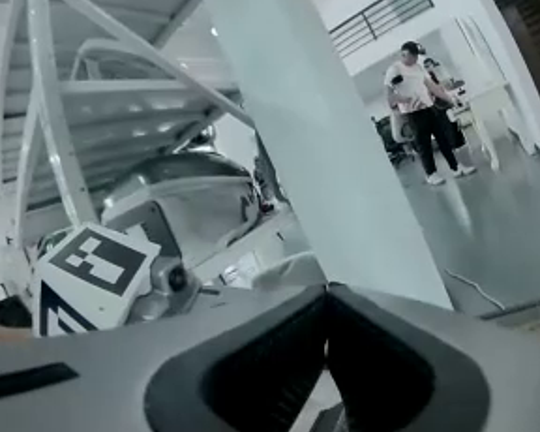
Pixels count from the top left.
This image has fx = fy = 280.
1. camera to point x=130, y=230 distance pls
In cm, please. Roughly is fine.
I'd estimate 66 centimetres.
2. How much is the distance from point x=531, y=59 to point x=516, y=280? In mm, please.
It comes to 1750 millimetres.
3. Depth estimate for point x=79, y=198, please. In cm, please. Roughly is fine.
I'd say 42 centimetres.
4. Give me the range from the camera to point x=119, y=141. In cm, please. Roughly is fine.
Depth: 89 centimetres.
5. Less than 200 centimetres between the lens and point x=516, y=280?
yep
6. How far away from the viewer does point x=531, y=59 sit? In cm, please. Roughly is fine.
I'd say 134 centimetres.
